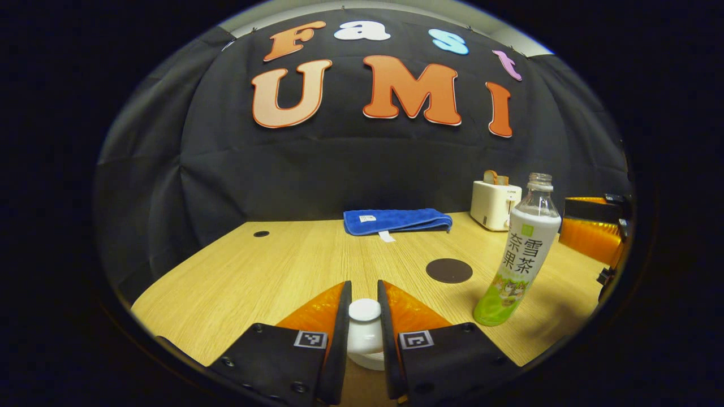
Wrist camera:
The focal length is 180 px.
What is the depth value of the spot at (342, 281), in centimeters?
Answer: 31.3 centimeters
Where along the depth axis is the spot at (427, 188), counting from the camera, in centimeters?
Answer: 66.5 centimeters
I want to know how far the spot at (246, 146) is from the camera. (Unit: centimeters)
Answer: 52.6 centimeters
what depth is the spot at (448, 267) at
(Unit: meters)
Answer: 0.325 meters
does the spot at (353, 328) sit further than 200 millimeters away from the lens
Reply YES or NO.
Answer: NO
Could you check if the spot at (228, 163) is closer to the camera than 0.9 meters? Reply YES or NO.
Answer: YES
